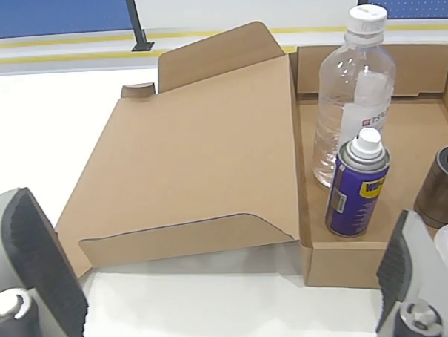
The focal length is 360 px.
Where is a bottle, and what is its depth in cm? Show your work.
Position in the image: (355, 79)
Edges: (319, 92), (390, 98)
Span in the image = √((390 − 319)² + (98 − 92)²) = 71 px
Real span ≈ 6.2 cm
Depth = focal length × real span / span in the image = 360 × 6.2 / 71 = 31.4 cm
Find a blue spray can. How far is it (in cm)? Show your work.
Position in the image: (362, 162)
Edges: (333, 177), (381, 186)
Span in the image = √((381 − 333)² + (186 − 177)²) = 49 px
Real span ≈ 4.0 cm
Depth = focal length × real span / span in the image = 360 × 4.0 / 49 = 29.4 cm
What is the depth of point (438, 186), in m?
0.32
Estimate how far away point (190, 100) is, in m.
0.50
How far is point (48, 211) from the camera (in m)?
0.42
